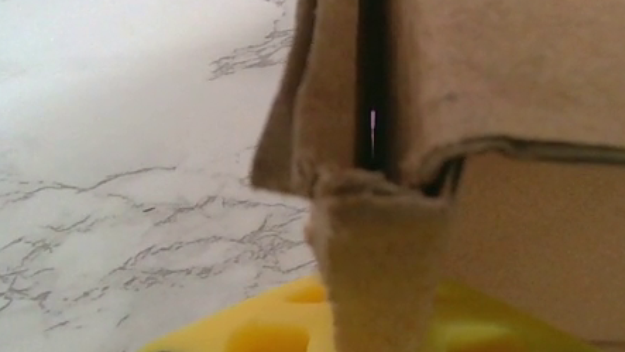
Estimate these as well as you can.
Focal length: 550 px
The plain brown cardboard paper box at 550,94 is positioned to the gripper's right.
The gripper, to aim squarely at the plain brown cardboard paper box at 550,94, must move in the image up.
